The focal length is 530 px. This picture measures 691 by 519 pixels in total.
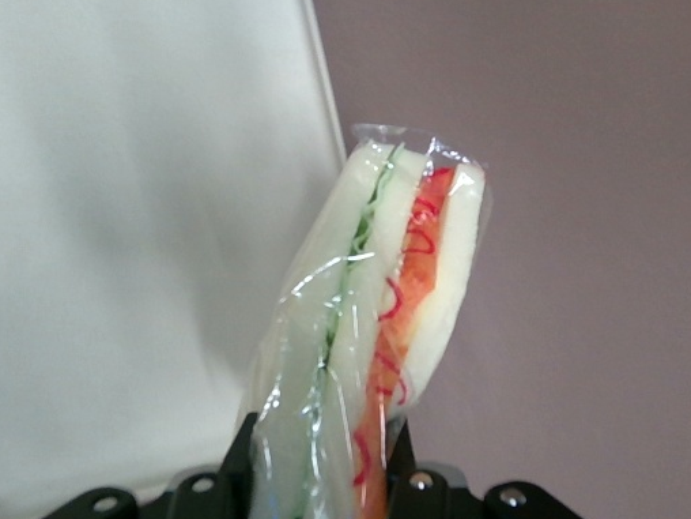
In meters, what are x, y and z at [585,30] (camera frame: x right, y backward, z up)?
(0.147, -0.313, 0.140)

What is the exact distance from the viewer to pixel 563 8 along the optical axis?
0.31m

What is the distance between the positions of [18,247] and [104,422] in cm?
11.1

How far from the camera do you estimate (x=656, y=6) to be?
314mm

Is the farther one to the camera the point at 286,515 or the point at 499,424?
the point at 499,424

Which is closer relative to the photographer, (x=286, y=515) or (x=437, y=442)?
(x=286, y=515)

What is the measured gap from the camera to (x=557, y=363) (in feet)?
1.06

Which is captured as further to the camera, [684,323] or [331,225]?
[684,323]

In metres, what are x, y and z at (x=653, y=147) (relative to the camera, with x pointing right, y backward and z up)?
(0.193, -0.319, 0.070)

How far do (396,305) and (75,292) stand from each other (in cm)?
22.9

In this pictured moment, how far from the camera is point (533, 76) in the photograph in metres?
0.31

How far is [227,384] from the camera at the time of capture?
12.17 inches

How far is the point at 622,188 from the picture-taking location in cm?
32.0

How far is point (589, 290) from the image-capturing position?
1.059ft

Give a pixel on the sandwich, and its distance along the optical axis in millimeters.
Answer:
[363,364], 136 millimeters

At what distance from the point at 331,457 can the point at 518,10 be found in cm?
29.0

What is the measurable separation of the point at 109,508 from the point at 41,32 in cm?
28.4

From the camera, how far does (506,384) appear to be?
0.32 metres
